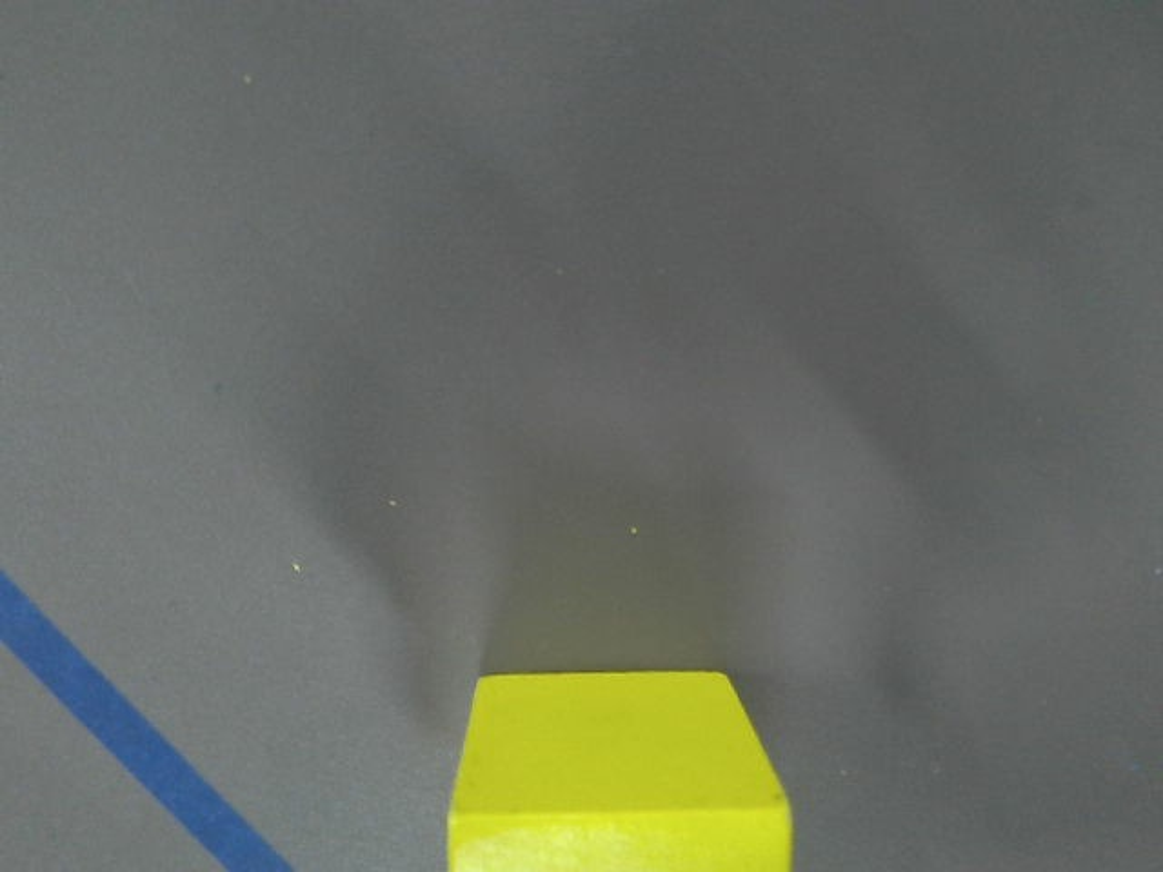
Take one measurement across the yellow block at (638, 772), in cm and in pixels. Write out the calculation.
Actual size ≈ 4.7 cm
Endpoints: (460, 772), (773, 772)
Size in the image = 773 − 460 = 313 px
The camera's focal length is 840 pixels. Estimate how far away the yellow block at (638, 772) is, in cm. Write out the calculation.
Distance from the camera = focal length × actual size / size in the image = 840 × 4.7 / 313 = 12.6 cm
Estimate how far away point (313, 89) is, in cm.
15.2
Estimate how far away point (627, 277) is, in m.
0.158
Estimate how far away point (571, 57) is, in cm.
15.2
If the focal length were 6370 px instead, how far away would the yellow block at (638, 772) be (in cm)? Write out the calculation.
Distance from the camera = focal length × actual size / size in the image = 6370 × 4.7 / 313 = 95.7 cm
